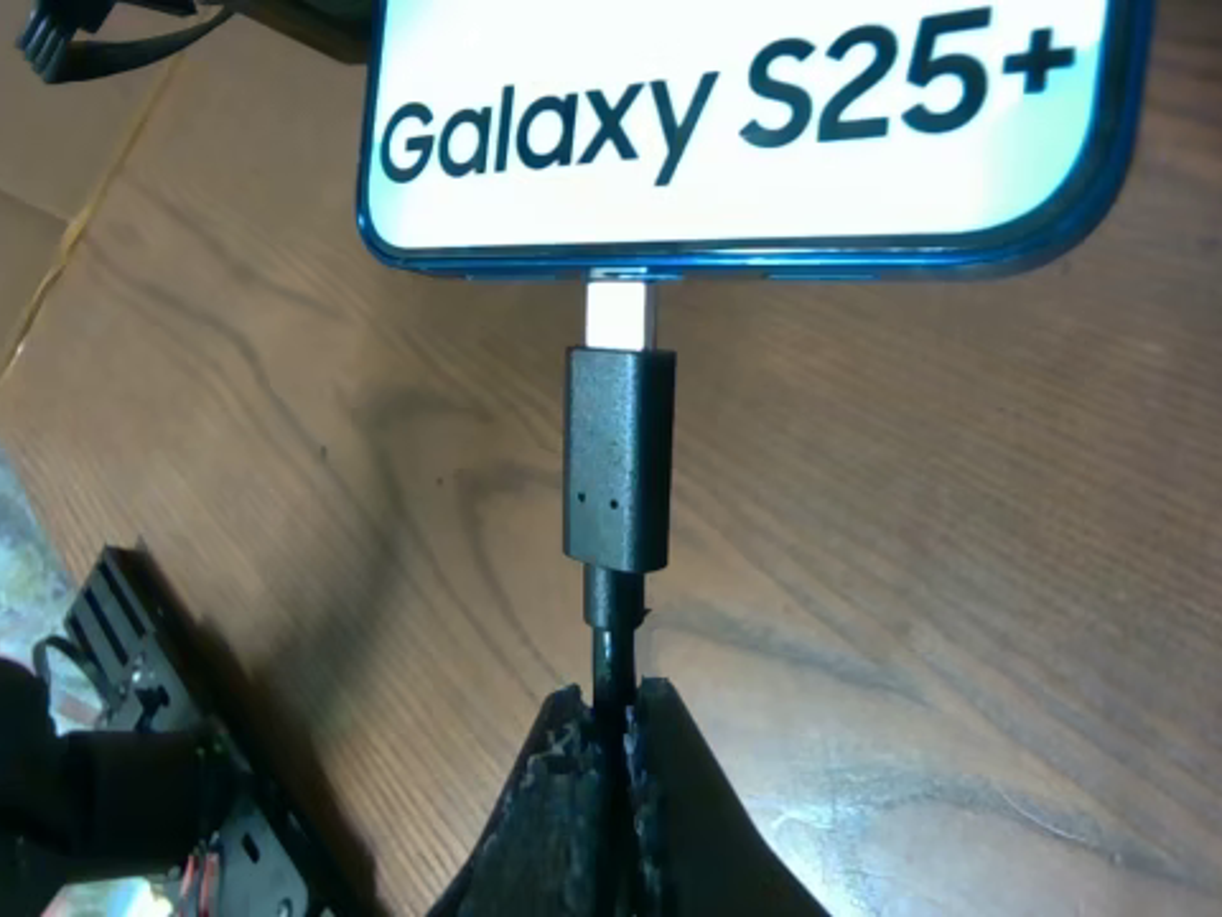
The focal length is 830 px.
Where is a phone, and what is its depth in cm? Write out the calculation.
Pixel: (622, 138)
Endpoints: (365, 140), (1134, 140)
Size in pixels = 1134 - 365 = 769 px
Physical size ~ 7.1 cm
Depth = focal length * physical size / size in pixels = 830 * 7.1 / 769 = 7.7 cm
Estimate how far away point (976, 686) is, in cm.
24.4
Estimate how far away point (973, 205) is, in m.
0.061
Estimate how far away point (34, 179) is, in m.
0.705
